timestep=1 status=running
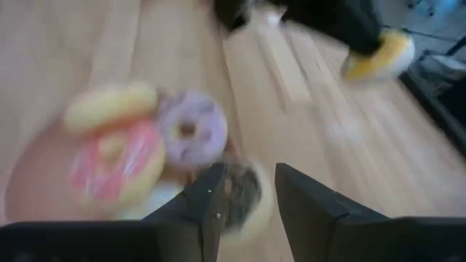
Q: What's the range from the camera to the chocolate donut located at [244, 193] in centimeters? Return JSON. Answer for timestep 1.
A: {"estimate_cm": 17.6}
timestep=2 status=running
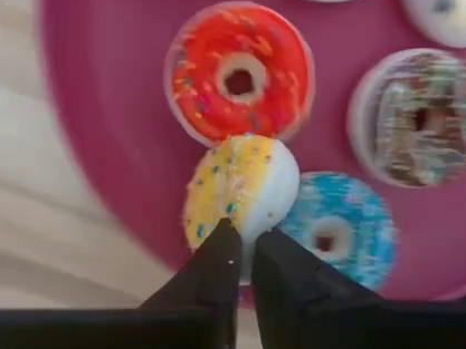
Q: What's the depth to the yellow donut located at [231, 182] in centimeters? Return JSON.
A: {"estimate_cm": 10.8}
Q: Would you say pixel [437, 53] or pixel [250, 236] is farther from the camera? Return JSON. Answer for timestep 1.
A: {"estimate": "pixel [437, 53]"}
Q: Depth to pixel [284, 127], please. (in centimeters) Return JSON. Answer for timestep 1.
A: {"estimate_cm": 32.1}
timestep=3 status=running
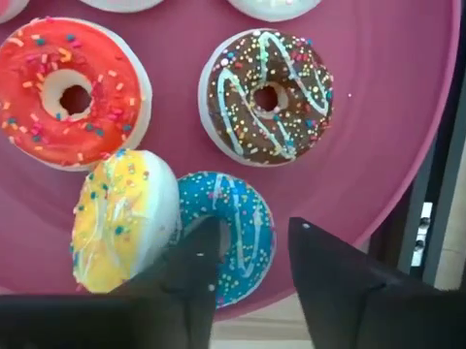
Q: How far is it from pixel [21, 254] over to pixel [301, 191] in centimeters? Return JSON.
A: {"estimate_cm": 10.4}
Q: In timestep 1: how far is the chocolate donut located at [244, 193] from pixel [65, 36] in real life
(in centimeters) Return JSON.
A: {"estimate_cm": 30.3}
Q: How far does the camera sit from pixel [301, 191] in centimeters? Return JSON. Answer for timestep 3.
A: {"estimate_cm": 12.5}
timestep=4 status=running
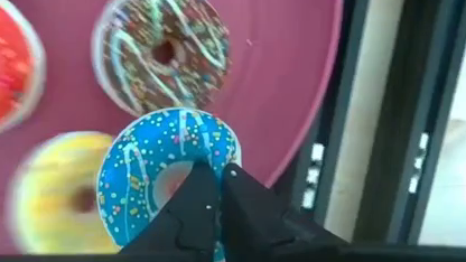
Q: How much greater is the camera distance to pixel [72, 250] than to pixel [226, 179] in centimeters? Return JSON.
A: {"estimate_cm": 2.5}
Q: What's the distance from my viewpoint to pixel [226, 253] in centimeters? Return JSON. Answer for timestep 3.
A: {"estimate_cm": 10.6}
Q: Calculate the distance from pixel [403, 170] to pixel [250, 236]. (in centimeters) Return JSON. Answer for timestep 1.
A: {"estimate_cm": 26.5}
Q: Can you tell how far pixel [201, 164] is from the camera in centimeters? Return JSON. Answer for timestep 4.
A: {"estimate_cm": 10.4}
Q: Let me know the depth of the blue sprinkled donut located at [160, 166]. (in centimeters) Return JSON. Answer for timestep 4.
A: {"estimate_cm": 10.3}
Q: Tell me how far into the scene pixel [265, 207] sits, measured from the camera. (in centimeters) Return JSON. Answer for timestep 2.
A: {"estimate_cm": 10.2}
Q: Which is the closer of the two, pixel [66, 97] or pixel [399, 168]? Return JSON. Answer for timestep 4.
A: {"estimate": "pixel [66, 97]"}
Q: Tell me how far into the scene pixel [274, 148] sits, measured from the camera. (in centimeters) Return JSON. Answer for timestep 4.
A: {"estimate_cm": 14.7}
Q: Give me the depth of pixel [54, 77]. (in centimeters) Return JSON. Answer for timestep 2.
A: {"estimate_cm": 11.1}
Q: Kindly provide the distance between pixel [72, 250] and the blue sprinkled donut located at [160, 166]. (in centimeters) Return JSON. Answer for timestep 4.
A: {"estimate_cm": 4.8}
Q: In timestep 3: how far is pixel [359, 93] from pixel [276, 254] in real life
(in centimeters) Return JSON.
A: {"estimate_cm": 7.0}
